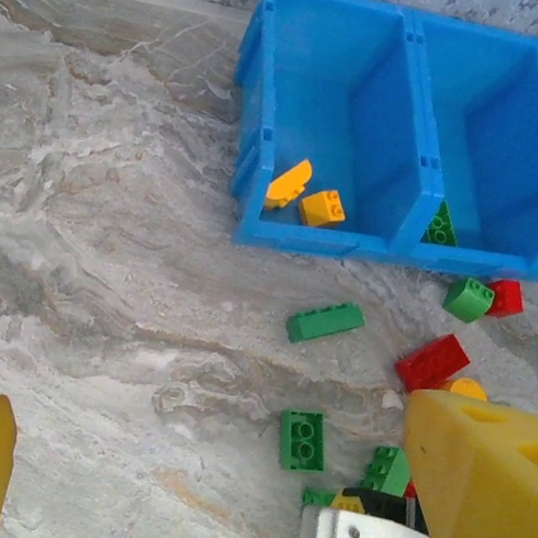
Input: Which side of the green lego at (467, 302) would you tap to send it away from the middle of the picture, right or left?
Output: Left.
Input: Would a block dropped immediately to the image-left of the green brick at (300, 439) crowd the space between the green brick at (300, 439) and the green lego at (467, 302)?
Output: No.
